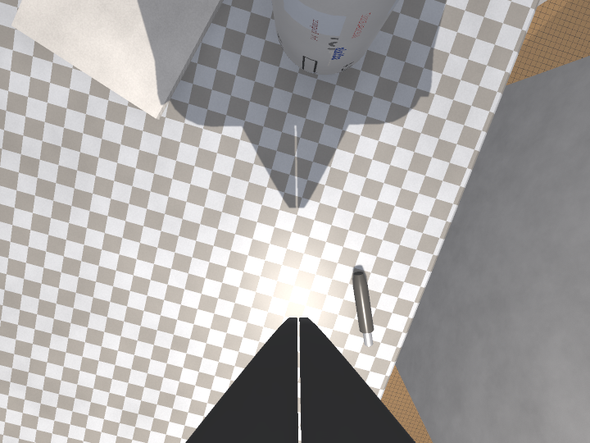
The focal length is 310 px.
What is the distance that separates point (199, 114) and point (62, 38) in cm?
7.9

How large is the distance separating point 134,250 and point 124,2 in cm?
13.6

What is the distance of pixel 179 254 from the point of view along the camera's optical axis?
0.193 m

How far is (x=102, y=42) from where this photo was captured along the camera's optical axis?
166mm

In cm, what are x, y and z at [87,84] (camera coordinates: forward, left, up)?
(17.4, 11.6, 7.7)

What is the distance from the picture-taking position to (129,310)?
0.200 metres

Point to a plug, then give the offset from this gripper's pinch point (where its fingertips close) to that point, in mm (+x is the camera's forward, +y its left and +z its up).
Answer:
(363, 307), offset (63, -40, -11)

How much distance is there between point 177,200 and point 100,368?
0.421 feet

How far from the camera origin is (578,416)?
364mm

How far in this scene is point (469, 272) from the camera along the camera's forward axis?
630mm

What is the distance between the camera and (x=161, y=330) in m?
0.203

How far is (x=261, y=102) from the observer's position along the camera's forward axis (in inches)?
6.92

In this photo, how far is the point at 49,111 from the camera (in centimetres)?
17.7

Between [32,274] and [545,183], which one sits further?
[545,183]

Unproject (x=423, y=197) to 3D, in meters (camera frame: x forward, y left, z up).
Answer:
(0.186, -0.077, 0.014)

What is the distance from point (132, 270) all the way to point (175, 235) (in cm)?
3.6

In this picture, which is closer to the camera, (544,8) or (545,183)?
(545,183)
